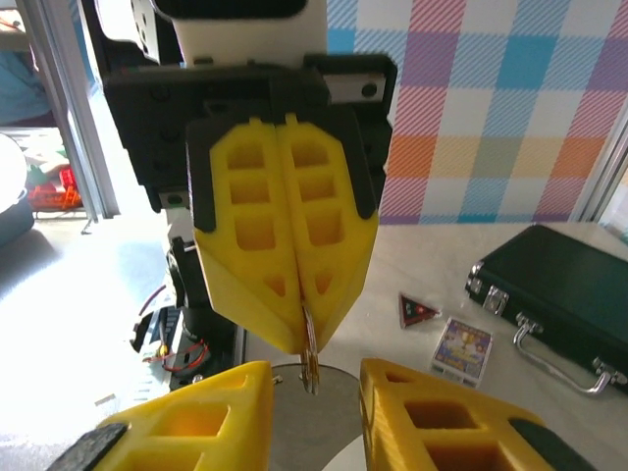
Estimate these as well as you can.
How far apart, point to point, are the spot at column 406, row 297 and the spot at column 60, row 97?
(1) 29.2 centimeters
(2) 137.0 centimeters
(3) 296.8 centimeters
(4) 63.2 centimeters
4
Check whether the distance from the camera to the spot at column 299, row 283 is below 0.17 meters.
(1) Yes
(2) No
1
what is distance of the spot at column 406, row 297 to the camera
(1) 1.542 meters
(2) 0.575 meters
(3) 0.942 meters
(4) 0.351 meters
2
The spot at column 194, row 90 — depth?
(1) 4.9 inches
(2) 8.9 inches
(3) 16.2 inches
1
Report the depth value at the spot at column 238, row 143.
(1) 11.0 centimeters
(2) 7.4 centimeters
1
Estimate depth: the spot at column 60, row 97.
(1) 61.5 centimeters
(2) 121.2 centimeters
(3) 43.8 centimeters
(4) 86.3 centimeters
1
